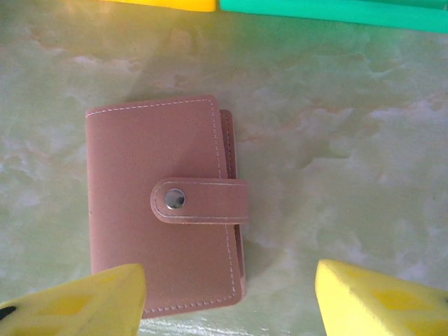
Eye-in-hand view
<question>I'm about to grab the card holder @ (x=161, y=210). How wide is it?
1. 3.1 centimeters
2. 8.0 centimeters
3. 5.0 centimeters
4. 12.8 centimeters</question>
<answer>2</answer>
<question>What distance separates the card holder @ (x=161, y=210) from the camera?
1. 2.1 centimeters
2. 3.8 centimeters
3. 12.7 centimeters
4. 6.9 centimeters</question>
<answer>3</answer>
